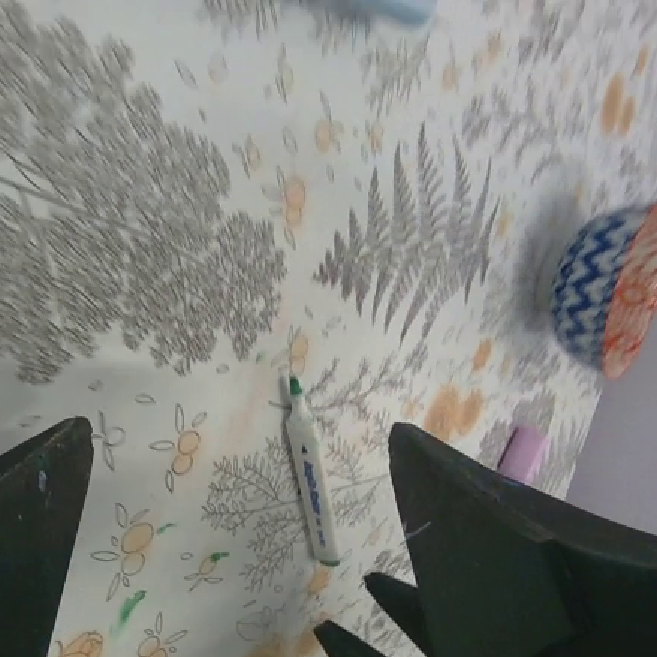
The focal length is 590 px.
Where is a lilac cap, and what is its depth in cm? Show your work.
Position in the image: (520, 464)
Endpoints: (507, 445), (541, 461)
Size in pixels = √((541 − 507)² + (461 − 445)²) = 38 px
Real size ≈ 2.6 cm
Distance = focal length × real size / size in pixels = 590 × 2.6 / 38 = 40.4 cm
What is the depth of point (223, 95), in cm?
17.6
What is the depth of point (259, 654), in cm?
27.7
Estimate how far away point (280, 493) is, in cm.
25.3
